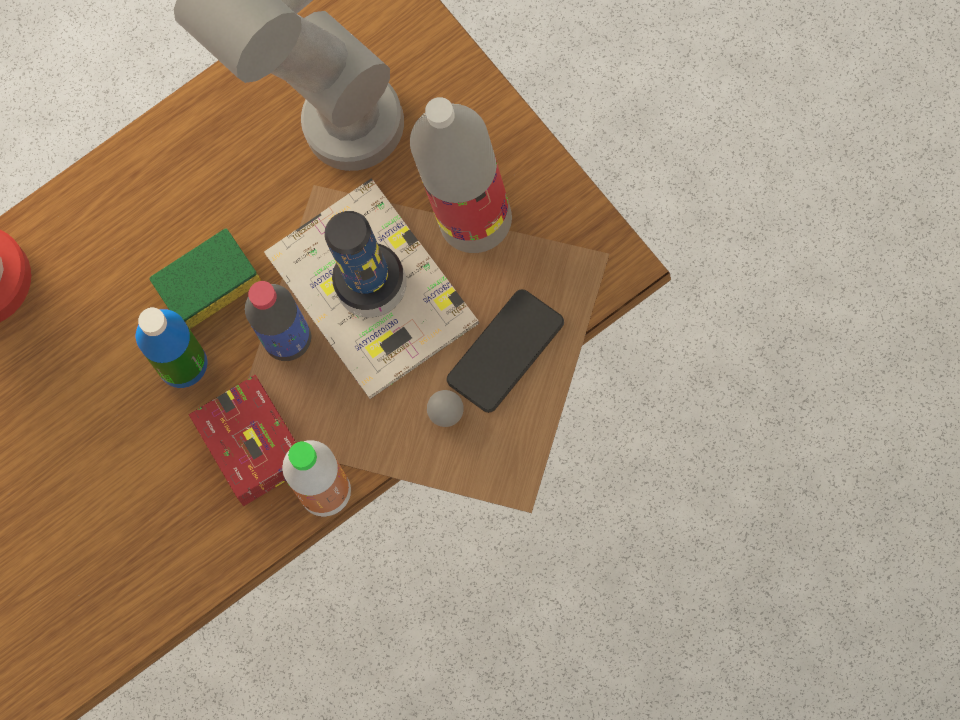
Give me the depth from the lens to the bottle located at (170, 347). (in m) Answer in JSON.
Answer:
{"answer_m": 2.96}
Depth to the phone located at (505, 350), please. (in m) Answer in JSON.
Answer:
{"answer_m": 3.02}
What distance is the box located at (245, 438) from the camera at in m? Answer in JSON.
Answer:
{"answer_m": 2.99}
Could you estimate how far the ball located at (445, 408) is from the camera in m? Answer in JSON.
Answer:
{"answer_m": 2.97}
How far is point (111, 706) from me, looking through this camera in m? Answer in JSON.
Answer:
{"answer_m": 3.78}
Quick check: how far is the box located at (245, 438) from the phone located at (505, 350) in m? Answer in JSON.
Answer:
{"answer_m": 0.32}
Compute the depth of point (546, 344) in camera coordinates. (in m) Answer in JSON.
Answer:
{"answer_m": 3.02}
